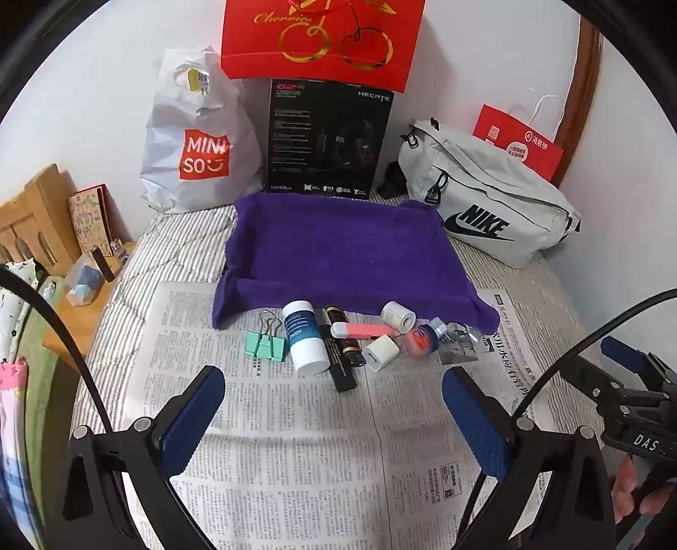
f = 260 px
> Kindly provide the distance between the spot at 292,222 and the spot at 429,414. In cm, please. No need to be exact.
35 centimetres
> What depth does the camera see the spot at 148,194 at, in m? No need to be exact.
0.38 metres
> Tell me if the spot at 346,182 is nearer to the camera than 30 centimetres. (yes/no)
No
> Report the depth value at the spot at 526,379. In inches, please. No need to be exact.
11 inches
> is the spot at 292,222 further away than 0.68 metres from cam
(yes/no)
No
